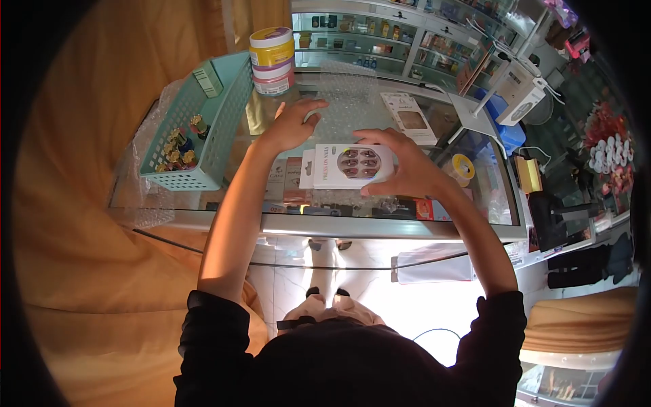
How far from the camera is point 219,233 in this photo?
23.1cm

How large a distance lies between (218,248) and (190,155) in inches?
5.83

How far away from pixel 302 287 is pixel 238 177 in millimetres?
1093

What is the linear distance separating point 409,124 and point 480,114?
0.188m

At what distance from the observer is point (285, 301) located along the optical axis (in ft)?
3.938

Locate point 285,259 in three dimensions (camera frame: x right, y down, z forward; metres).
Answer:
(-0.275, 0.245, 1.272)

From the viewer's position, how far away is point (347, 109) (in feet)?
1.141

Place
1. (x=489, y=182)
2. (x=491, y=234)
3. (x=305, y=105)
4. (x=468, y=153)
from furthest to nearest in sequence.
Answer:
(x=468, y=153), (x=489, y=182), (x=305, y=105), (x=491, y=234)

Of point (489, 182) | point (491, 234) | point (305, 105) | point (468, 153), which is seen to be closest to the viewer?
point (491, 234)

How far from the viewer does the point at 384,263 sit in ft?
4.287

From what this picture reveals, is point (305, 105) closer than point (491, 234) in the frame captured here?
No

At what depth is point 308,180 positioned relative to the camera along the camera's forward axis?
0.306 meters

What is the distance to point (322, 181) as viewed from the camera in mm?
290

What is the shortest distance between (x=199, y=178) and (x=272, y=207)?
0.138 meters

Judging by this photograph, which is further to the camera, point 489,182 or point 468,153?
point 468,153

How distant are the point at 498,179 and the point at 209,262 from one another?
0.682 m

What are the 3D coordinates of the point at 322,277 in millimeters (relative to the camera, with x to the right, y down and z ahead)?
(-47, 361, 1274)

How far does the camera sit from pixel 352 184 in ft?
0.940

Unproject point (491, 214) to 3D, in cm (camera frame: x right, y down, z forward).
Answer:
(43.3, -1.5, 43.6)

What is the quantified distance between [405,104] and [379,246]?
1063mm

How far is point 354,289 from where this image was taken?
126.2 cm

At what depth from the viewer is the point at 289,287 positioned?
1.230 metres
